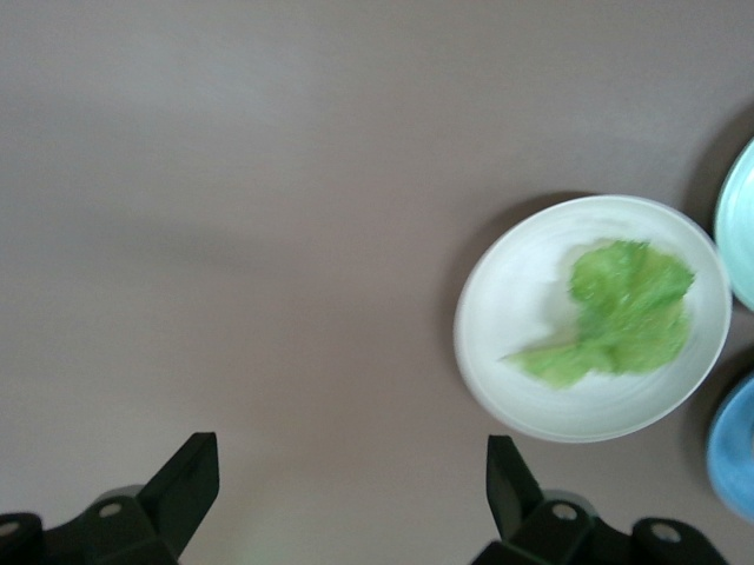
Prompt: What's the left-right and up-down distance between where the gripper is pointing and the lettuce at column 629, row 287 in mm? A rough figure will do. Spell it out.
Response: two hundred twenty-three millimetres right and forty-two millimetres up

Prompt: Tell me the distance from the camera to the lettuce. (in mm) A rough figure will do. Spell it out.
Response: three hundred eighty-nine millimetres

Prompt: How far to the left or right of where the gripper is pointing is the blue plate at column 728, row 447 in mm? A rough figure will do. Spell it out.
Response: three hundred forty-one millimetres right

